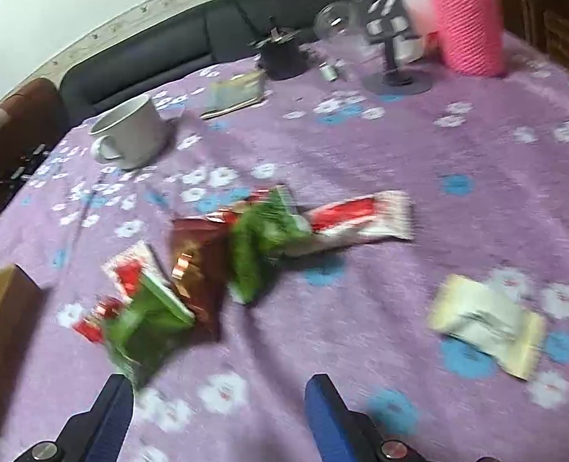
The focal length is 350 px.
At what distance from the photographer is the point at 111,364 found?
0.614 feet

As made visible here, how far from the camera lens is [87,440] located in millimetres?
64

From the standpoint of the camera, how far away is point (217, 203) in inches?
10.62

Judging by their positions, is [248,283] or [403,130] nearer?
[248,283]

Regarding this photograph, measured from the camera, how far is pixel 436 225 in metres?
0.201

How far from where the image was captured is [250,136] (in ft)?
1.130

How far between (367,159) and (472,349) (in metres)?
0.165

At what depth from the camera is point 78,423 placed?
0.071 m

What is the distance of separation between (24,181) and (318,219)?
1495mm

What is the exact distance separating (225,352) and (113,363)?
77mm

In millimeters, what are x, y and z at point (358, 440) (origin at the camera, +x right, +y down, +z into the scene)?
(21, 52, 77)

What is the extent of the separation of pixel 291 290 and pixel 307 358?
0.044 meters

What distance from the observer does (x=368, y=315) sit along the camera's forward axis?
6.73 inches

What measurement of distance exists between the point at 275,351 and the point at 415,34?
1.135 feet

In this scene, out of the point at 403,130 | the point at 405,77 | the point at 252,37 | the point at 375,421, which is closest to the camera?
the point at 375,421

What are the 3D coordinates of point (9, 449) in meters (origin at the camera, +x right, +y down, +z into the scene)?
(-0.186, 0.146, 0.149)

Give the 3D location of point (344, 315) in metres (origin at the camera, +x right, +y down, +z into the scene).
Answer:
(0.032, 0.042, 0.175)

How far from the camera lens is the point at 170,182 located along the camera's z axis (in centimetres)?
31.5

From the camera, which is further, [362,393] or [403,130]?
[403,130]

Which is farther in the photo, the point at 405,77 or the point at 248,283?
the point at 405,77

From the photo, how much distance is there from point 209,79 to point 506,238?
19.63 inches

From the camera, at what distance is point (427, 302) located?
0.166 meters

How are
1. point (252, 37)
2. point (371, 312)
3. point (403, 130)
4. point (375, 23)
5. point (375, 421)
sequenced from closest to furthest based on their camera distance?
point (375, 421), point (371, 312), point (403, 130), point (375, 23), point (252, 37)
